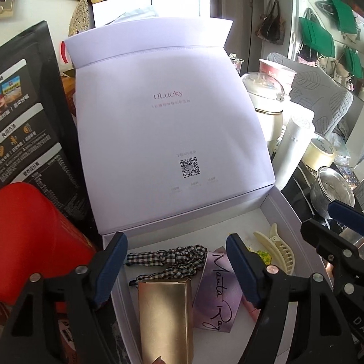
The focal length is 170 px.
Measured in 3D, the distance from the purple card at x=217, y=297 to the open white box at x=282, y=213 is 5.2 in.
The z-distance from the camera to the purple card at x=217, y=297 is 5.7 in.
The estimated depth of the spot at pixel x=264, y=270 from the camera is 2.8 in.
Given the open white box at x=282, y=213 and the spot at pixel x=283, y=65, the farther one from the lens is the spot at pixel x=283, y=65.
The distance from the camera to the gold box at x=166, y=316 is 4.5 in.
